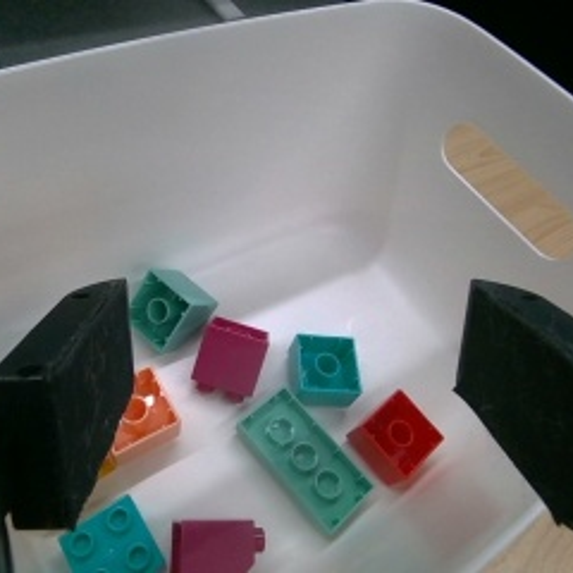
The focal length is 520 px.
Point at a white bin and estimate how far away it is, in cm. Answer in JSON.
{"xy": [218, 151], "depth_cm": 24.5}
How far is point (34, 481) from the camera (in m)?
0.07
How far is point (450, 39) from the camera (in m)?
0.24
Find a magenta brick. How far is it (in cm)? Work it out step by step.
Position in the image: (232, 344)
Opposite edges: (221, 388), (240, 324)
Apparent span = √((240 - 221)² + (388 - 324)²) = 67 px
True span ≈ 3.3 cm
Distance from the camera = focal length × true span / apparent span = 520 × 3.3 / 67 = 25.6 cm
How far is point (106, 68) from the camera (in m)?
0.18
